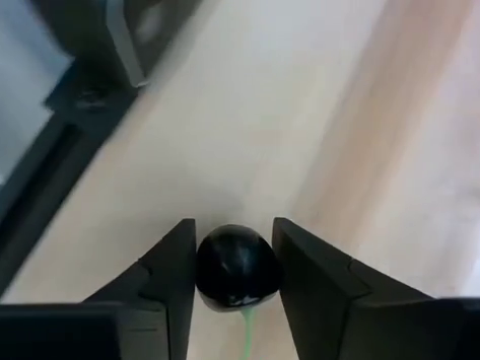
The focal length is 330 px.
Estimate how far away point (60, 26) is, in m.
0.084
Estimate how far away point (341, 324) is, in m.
0.063
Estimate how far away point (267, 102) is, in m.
0.124
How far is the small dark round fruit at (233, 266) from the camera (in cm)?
9.4
